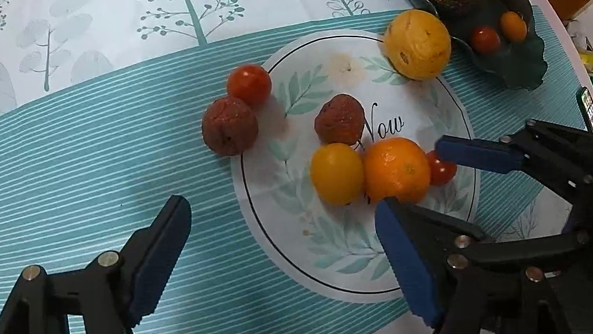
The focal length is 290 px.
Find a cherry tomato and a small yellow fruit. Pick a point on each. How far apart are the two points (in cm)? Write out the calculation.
Cherry tomato: pixel (248, 83), depth ≈ 16.8 cm
Small yellow fruit: pixel (335, 166), depth ≈ 15.7 cm
Gap across the image ≈ 6.7 cm
Depth gap = 16.8 - 15.7 = 1.1 cm
Total distance = √(gap across the image² + depth gap²) = √(6.7² + 1.1²) = 6.8 cm
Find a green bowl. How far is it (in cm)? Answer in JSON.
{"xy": [521, 66], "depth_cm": 24.7}
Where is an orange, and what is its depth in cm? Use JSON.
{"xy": [396, 166], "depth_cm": 15.6}
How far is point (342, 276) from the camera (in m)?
0.162
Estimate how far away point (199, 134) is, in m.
0.177
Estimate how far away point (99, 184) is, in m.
0.154
